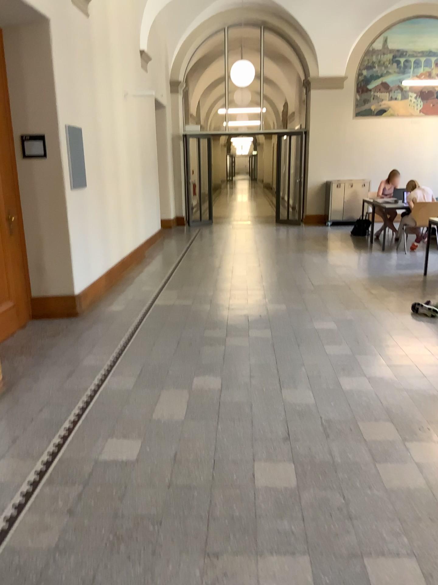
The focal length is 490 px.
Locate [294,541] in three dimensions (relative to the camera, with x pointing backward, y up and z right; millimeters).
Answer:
(-1935, -1015, 303)

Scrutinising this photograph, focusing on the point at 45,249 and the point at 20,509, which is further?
the point at 45,249

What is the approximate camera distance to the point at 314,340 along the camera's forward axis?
13.4ft

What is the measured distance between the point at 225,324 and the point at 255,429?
1.84m

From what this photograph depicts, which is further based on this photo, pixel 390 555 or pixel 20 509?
pixel 20 509

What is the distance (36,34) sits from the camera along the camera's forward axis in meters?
4.20

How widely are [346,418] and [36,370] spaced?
2.24 meters

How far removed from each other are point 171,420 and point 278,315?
2.11 m

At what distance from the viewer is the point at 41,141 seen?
445 centimetres

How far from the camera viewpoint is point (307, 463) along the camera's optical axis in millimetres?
2426

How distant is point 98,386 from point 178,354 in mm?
756

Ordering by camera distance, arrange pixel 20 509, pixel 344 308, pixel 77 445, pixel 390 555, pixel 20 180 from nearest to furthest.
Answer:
pixel 390 555, pixel 20 509, pixel 77 445, pixel 20 180, pixel 344 308

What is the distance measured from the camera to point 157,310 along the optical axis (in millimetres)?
4922

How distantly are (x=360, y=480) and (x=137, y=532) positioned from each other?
1053mm

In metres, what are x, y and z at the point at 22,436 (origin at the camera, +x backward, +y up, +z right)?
(-2.72, -0.84, -1.09)

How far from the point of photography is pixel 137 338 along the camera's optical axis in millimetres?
4219

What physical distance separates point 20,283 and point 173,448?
263 centimetres

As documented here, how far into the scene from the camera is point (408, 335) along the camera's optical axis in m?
4.15

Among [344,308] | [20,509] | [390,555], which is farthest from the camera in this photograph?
[344,308]

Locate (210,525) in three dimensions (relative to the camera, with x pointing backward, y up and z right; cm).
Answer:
(-202, -100, -3)

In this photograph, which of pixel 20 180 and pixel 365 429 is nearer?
pixel 365 429

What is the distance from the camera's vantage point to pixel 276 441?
2631 millimetres

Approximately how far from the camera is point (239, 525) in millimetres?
2023
